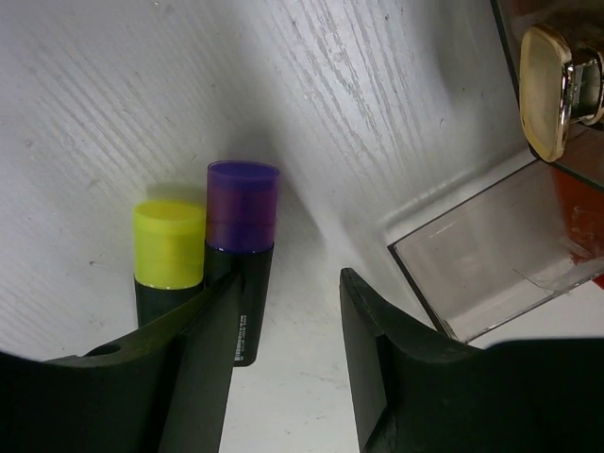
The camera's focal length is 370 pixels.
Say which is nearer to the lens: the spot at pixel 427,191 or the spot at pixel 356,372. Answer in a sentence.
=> Comparing how far the spot at pixel 427,191 and the spot at pixel 356,372 are from the camera, the nearer is the spot at pixel 356,372.
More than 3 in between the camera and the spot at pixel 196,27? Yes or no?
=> Yes
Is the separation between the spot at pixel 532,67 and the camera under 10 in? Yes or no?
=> Yes
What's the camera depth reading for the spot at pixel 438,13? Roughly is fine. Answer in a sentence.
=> The spot at pixel 438,13 appears at a camera distance of 5 in.
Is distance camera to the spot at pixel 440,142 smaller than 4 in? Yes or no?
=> No
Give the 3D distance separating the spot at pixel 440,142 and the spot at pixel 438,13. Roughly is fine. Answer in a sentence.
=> The vector from the spot at pixel 440,142 to the spot at pixel 438,13 has a length of 2 in.
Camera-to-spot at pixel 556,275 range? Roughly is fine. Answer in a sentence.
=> The depth at the spot at pixel 556,275 is 8 in.
